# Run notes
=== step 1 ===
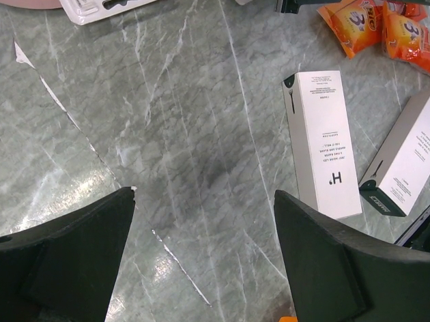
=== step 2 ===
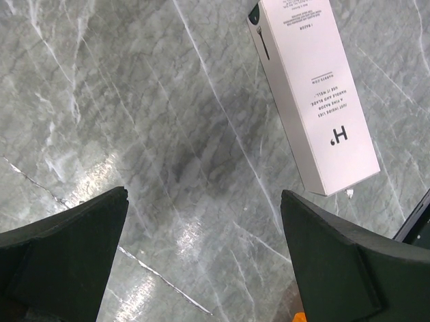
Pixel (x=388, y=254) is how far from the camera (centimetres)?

6.3cm

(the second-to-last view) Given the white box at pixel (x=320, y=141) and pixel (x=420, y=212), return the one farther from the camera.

Pixel (x=420, y=212)

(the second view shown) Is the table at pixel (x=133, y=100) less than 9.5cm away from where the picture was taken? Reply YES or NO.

NO

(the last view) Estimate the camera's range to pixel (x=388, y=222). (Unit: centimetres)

27.4cm

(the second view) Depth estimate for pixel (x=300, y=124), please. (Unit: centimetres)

21.6cm

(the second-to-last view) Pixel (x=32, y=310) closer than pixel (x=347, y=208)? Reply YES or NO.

YES

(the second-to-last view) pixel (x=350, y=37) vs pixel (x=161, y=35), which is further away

Pixel (x=350, y=37)

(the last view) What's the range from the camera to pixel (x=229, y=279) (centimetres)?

24.1cm

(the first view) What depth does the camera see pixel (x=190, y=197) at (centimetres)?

28.2cm

